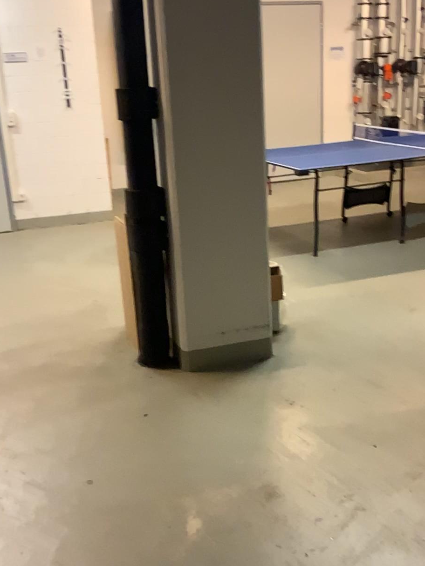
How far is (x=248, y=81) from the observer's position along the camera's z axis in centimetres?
360

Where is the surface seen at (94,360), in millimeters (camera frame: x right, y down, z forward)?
(-643, 427, 4079)

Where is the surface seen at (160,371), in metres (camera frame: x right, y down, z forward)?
(-0.27, 0.46, 3.90)

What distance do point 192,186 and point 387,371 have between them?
53.6 inches

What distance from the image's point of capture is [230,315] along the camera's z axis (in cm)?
388

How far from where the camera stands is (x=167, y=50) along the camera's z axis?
345 cm

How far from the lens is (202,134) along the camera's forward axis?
3.62 meters

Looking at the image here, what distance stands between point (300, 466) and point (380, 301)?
88.6 inches

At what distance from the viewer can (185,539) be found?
97.8 inches

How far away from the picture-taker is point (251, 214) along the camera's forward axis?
378 cm

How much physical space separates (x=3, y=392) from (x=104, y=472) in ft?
3.40

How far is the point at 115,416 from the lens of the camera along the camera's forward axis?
11.2 ft

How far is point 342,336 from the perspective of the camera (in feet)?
14.1

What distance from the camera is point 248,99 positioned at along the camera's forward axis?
3627 millimetres

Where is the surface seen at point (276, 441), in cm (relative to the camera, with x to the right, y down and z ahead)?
(27, 67, 311)
